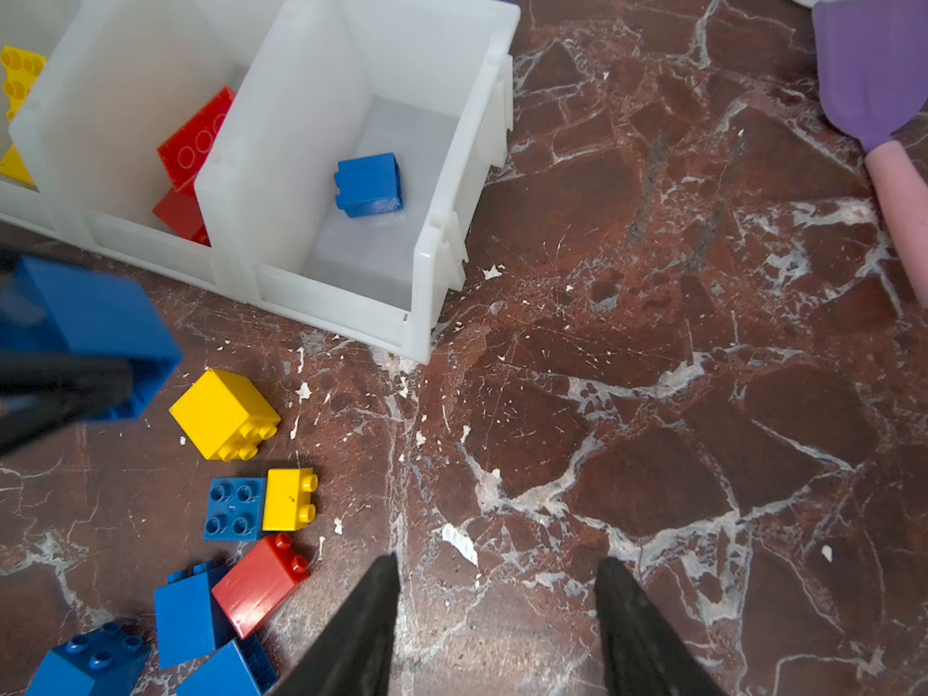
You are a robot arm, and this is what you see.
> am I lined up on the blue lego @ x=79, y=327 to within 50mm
No
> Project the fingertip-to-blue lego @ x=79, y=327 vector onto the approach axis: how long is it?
Roughly 45mm
